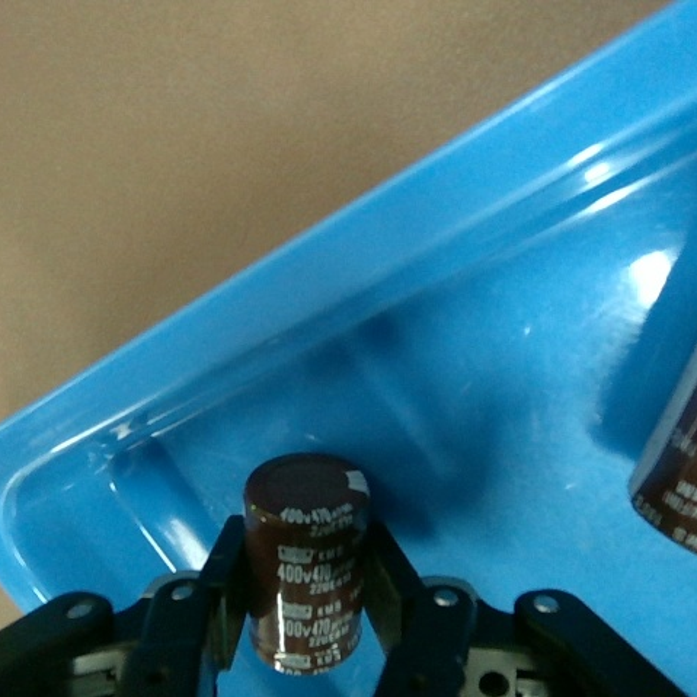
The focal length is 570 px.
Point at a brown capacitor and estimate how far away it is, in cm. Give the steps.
Position in the image: (306, 501)
Edges: (251, 564), (361, 564)
Size in pixels = 361 - 251 = 110 px
Physical size ≈ 2.6 cm
Distance from the camera = focal length × physical size / size in pixels = 570 × 2.6 / 110 = 13.5 cm
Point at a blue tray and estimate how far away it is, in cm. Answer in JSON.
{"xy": [478, 335], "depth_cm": 12.8}
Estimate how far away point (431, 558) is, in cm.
15.2
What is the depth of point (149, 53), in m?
0.12
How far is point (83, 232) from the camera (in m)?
0.14
